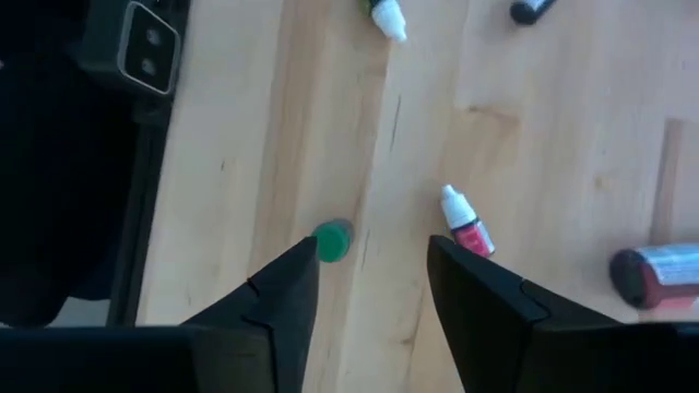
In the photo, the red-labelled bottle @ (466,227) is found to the right of the gripper.
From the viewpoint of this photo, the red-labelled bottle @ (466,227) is two hundred five millimetres away.
